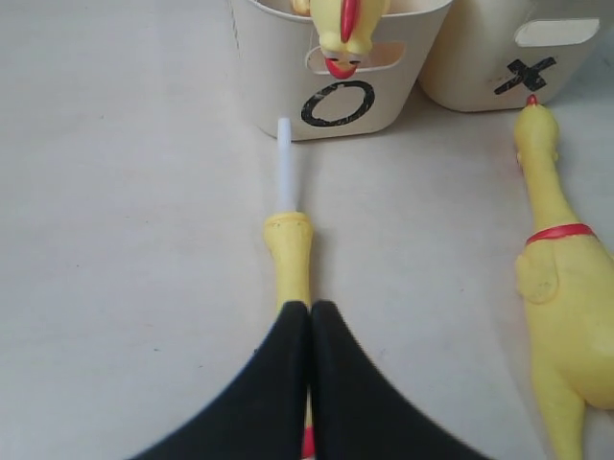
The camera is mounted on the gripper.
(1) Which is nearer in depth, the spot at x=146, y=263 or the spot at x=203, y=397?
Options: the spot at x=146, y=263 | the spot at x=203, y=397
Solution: the spot at x=203, y=397
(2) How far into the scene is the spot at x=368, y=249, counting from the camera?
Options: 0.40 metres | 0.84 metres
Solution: 0.40 metres
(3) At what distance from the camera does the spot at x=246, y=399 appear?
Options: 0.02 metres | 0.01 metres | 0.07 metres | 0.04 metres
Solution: 0.07 metres
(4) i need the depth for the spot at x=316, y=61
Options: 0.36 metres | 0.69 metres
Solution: 0.36 metres
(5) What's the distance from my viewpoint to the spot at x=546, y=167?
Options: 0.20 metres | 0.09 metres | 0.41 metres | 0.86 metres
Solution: 0.41 metres
